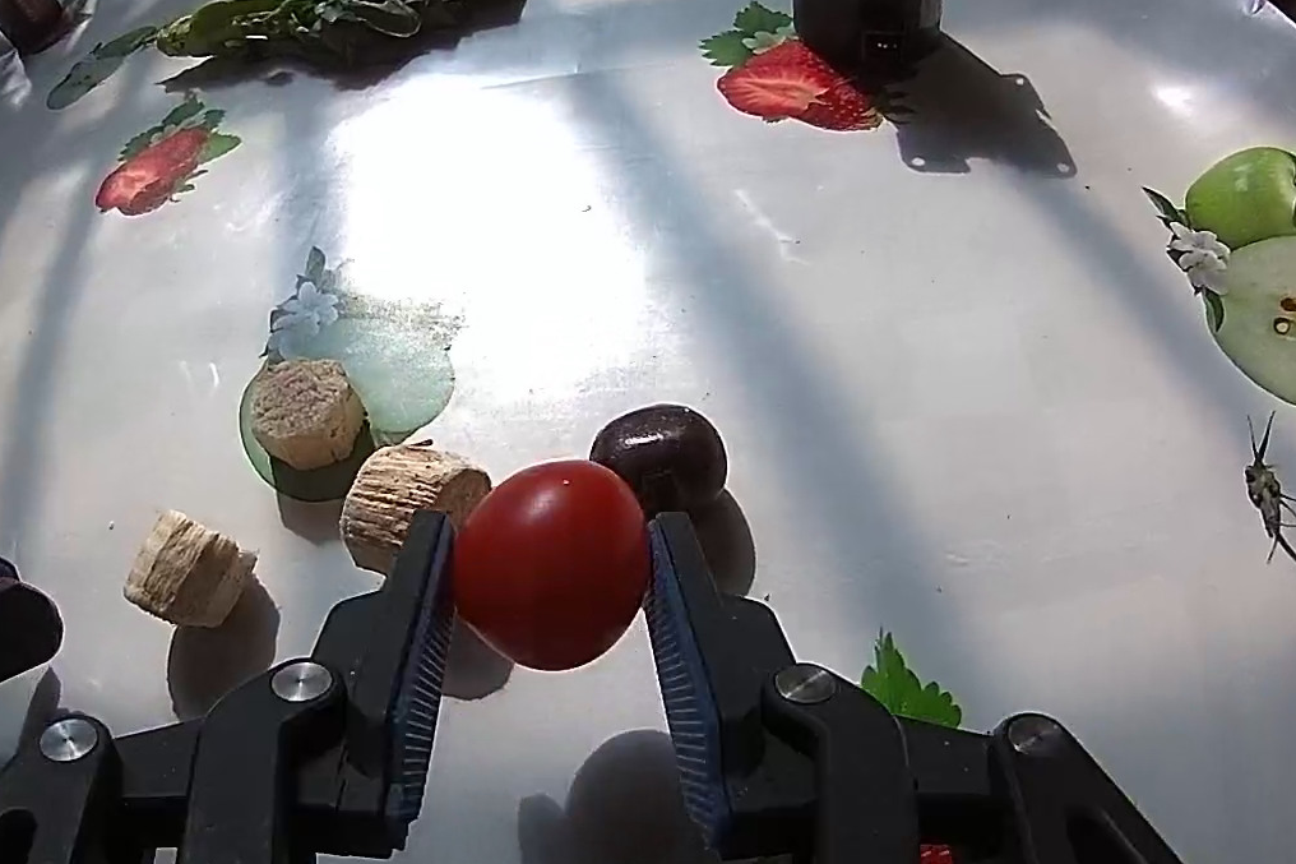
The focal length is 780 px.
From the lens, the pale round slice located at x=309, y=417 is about seventeen centimetres away.
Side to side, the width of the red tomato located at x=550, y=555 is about three centimetres.
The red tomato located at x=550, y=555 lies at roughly ten centimetres from the camera.
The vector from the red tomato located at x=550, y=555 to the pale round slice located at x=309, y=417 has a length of nine centimetres.
